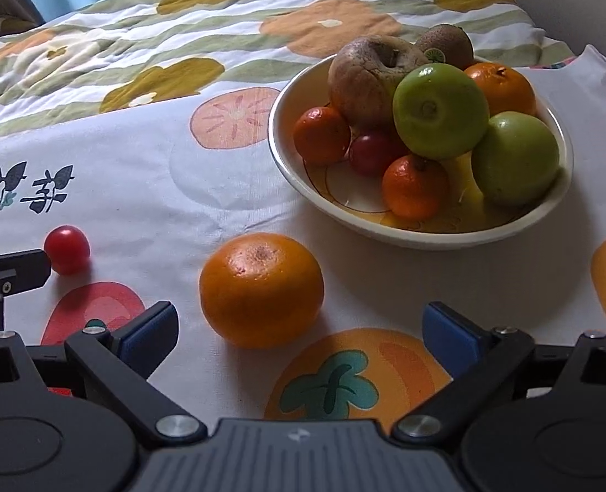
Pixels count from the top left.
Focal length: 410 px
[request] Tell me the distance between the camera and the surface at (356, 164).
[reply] ~10 in
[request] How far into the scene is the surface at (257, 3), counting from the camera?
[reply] ~34 in
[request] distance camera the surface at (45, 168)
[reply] ~12 in
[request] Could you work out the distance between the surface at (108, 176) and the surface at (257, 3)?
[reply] ~31 in
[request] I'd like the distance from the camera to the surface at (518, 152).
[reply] ~8 in
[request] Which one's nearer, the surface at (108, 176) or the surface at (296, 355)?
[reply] the surface at (296, 355)
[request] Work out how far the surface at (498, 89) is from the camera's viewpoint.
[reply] ~9 in
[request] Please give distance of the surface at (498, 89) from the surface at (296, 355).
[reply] ~8 in
